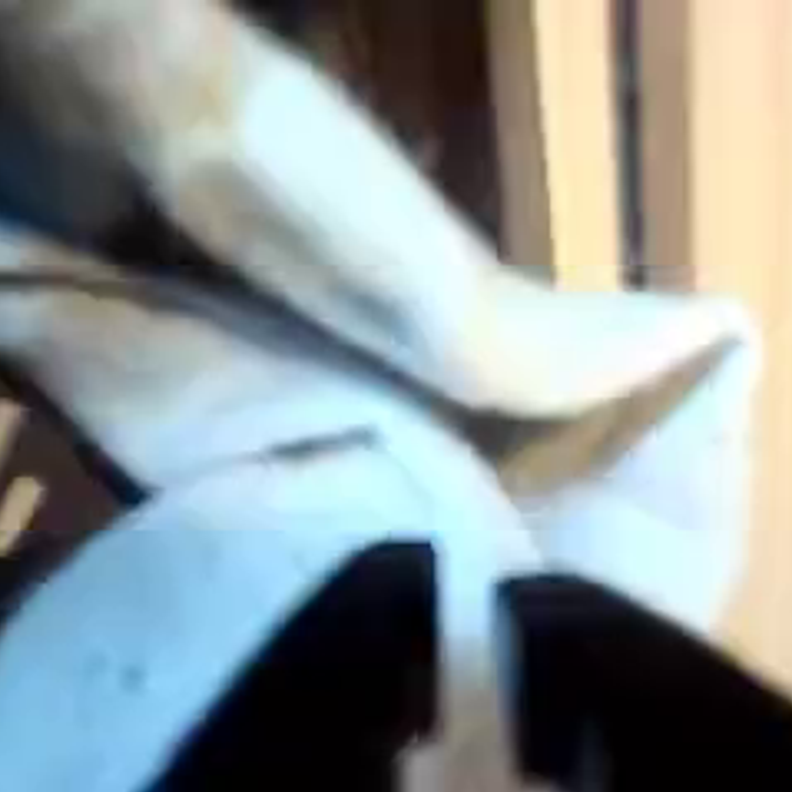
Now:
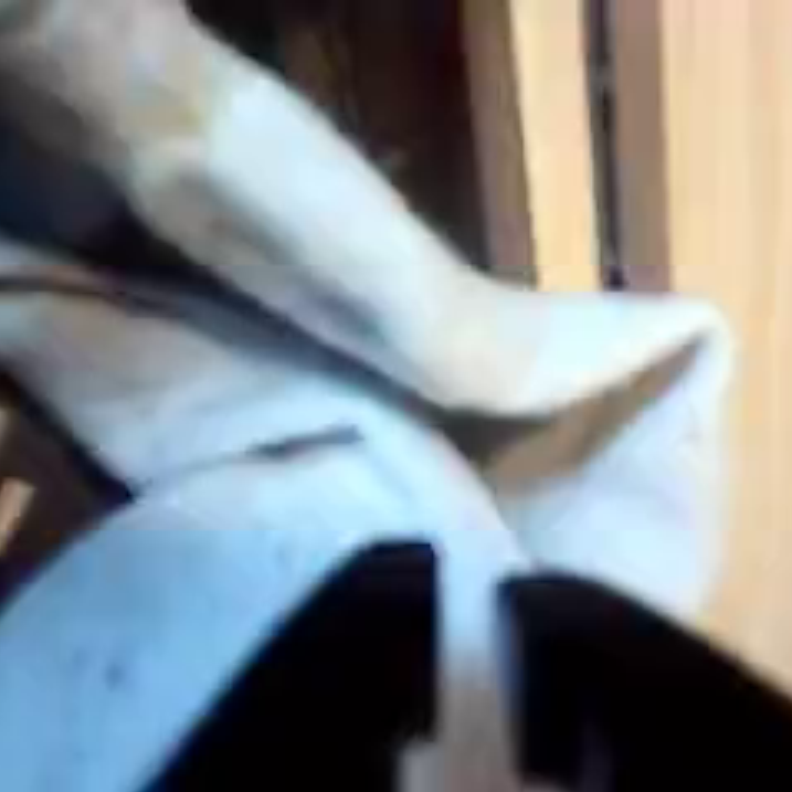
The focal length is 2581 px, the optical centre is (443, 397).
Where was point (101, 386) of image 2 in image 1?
[107, 387]
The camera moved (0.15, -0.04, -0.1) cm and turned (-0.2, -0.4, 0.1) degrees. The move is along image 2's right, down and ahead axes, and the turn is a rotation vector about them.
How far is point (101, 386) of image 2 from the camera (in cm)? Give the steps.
Same point in image 1: (107, 387)
Lens distortion: small
Corrected for the turn = (107, 387) rotated by (0.2, 0.4, -0.1) degrees = (125, 379)
Disparity in x = 125 - 101 = 24 px
Pixels from centre = 125 - 443 = -318 px
Depth = (focal length * move right - pixels from centre * move ahead) / disparity = (2581 * 0.15 - (-318) * (-0.1)) / 24 = (387.15 - 31.8) / 24 = 355.35 / 24 = 14.8 cm
